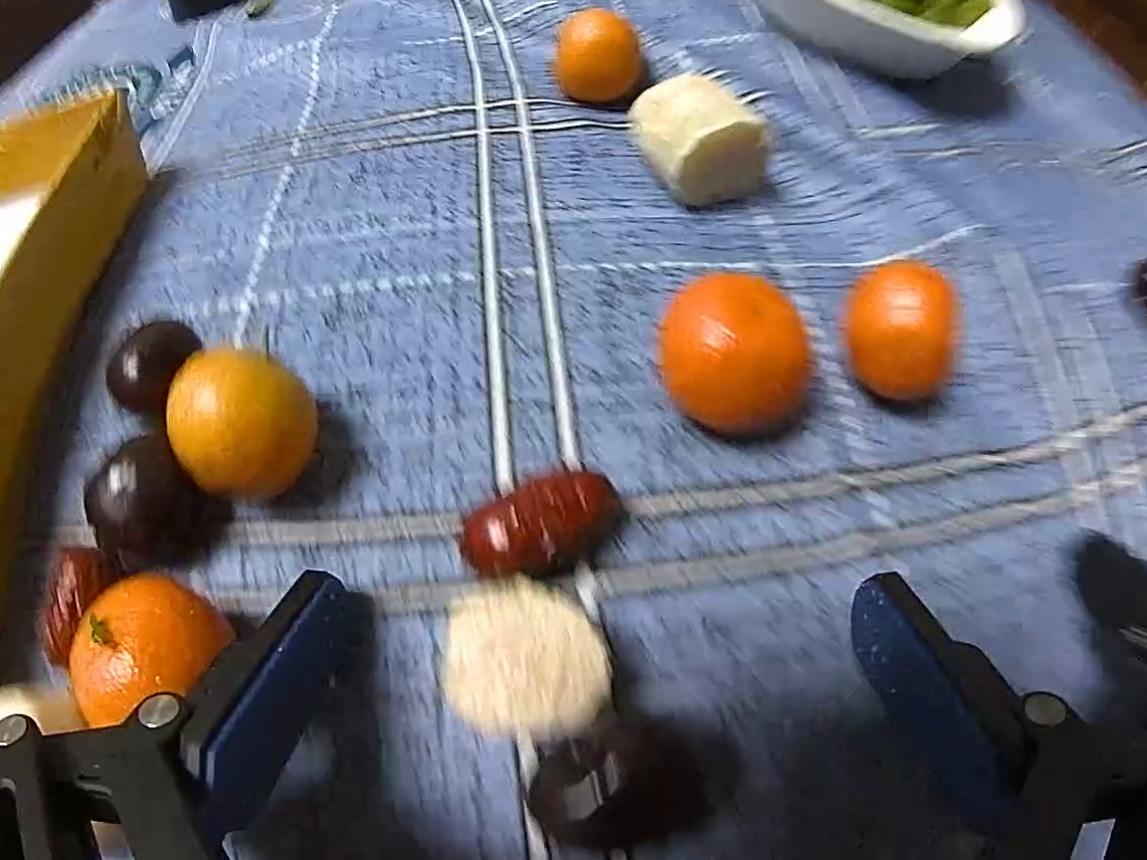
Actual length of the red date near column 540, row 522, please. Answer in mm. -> 31
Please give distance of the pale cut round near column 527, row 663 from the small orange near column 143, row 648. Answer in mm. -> 68
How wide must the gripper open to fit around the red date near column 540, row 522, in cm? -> 2
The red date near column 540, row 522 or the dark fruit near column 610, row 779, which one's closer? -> dark fruit
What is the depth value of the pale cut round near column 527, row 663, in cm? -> 10
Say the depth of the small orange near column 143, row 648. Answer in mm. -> 77
